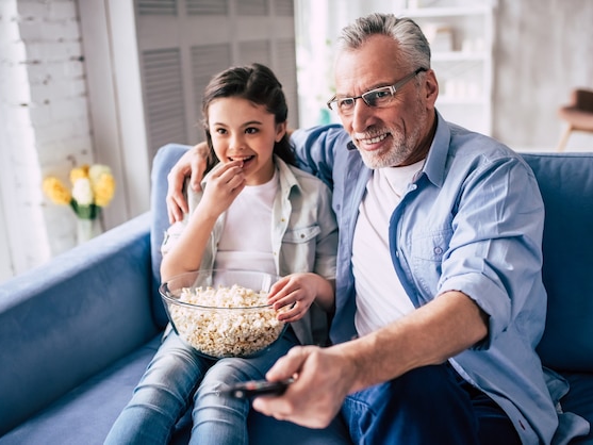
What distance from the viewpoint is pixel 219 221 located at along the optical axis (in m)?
1.68

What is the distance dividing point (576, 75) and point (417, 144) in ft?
16.7

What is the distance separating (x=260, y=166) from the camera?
1646mm

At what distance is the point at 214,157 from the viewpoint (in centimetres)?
174

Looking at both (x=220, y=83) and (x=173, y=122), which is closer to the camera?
(x=220, y=83)

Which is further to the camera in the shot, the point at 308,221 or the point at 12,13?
the point at 12,13

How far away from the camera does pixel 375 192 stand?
1542 millimetres

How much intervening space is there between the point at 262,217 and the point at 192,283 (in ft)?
0.86

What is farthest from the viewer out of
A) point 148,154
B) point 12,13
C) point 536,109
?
point 536,109

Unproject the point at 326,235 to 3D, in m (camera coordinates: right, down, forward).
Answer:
(0.08, 0.03, 1.66)

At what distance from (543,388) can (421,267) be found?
0.37 meters

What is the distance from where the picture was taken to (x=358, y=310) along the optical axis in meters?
1.54

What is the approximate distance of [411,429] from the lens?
3.67 ft

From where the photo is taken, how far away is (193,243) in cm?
158

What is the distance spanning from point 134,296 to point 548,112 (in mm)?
5202

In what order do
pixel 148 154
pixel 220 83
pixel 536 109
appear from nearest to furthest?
1. pixel 220 83
2. pixel 148 154
3. pixel 536 109

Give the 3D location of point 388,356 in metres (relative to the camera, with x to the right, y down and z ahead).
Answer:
(0.14, 0.20, 0.96)

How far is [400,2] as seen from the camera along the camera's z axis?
228 inches

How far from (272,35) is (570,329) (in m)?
2.74

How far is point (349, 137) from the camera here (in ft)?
5.54

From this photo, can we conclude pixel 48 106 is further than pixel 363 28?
Yes

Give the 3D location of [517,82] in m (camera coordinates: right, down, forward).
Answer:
(2.07, -1.31, 5.97)

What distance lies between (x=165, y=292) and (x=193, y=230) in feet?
0.68
